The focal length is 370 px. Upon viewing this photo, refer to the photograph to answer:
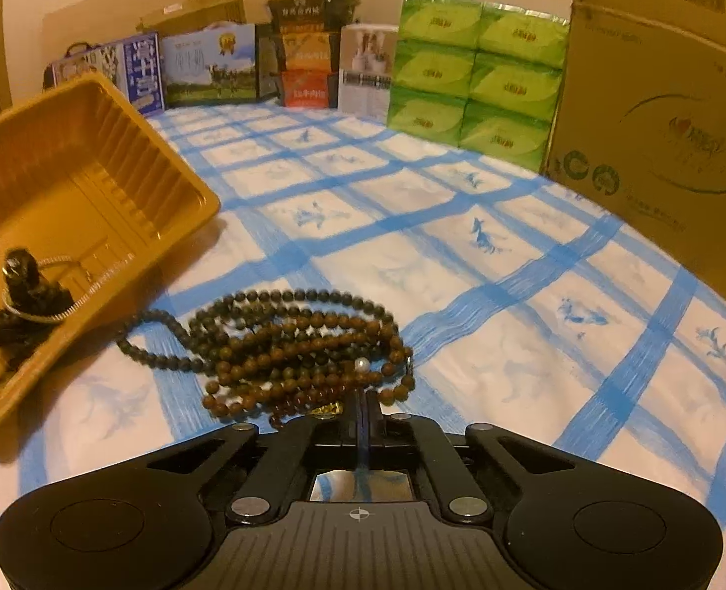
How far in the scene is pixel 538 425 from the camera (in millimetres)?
181

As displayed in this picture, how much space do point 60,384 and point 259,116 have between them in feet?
2.029

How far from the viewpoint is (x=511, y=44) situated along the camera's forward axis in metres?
0.406

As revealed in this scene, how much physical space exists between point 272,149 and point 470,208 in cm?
29.0

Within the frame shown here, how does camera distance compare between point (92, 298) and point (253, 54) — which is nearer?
point (92, 298)

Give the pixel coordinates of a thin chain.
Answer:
(81, 302)

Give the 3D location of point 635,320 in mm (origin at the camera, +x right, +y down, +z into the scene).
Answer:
(229, 19, 249)

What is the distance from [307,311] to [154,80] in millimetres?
858

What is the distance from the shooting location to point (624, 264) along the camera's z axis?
31.1 cm

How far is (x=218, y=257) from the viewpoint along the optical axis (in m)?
0.286

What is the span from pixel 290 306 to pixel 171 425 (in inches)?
4.16

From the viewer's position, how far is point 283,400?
18.3 cm

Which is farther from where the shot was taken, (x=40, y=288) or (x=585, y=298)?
(x=585, y=298)

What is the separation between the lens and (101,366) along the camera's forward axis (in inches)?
7.60

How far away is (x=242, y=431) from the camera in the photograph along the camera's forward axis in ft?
0.272

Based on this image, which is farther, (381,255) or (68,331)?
(381,255)

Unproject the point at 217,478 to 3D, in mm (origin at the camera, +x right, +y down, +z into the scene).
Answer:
(-29, 36, 63)

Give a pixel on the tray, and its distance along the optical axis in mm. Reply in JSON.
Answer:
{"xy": [76, 185], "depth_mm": 265}

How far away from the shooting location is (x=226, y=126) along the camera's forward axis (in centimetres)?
59.8
